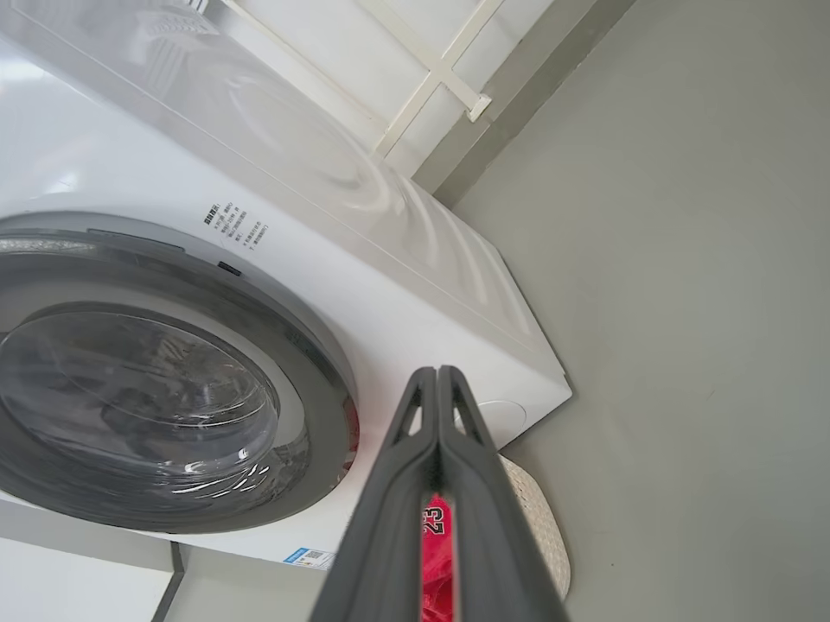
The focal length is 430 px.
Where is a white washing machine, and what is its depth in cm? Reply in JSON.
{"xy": [175, 292], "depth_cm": 36.9}
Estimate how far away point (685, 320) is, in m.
0.540
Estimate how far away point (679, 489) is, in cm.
45.8
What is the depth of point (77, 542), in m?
1.678
